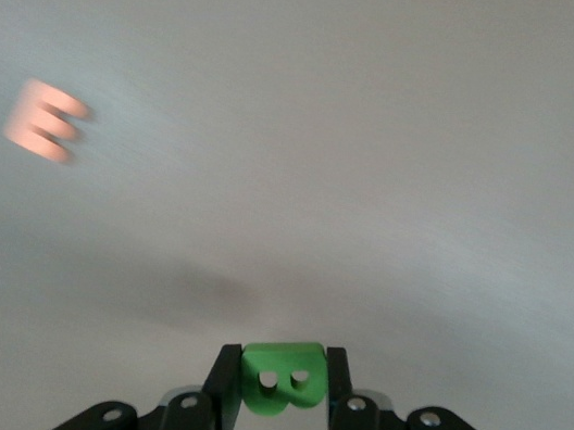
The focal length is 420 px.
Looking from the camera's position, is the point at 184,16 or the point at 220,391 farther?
the point at 184,16

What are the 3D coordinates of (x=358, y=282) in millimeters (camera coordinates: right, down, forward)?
(39, 37, 228)

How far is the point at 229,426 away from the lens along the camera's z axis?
0.137m

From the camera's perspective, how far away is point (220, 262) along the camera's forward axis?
8.73 inches

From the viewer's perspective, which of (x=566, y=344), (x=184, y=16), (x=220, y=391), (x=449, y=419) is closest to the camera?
(x=449, y=419)

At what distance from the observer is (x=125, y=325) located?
21.9 cm

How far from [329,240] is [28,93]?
0.167 metres

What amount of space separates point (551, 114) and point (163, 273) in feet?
0.766

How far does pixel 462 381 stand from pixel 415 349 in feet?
0.115

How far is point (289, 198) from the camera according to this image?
22.4 centimetres

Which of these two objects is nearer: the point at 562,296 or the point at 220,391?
the point at 220,391

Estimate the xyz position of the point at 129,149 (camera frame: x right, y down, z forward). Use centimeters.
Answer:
(-7.9, -3.3, 21.7)

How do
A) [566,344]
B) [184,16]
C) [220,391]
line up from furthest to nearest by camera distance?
[566,344], [184,16], [220,391]

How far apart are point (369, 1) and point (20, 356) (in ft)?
0.843

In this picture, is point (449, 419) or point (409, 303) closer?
point (449, 419)

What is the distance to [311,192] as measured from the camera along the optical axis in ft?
0.737

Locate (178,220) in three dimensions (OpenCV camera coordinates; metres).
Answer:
(-0.055, 0.003, 0.220)

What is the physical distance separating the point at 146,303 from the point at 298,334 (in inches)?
3.19

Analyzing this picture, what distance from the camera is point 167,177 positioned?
21.9cm

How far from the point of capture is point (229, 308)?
223 mm

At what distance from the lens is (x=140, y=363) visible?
22.0cm

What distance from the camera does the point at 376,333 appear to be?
0.229 meters
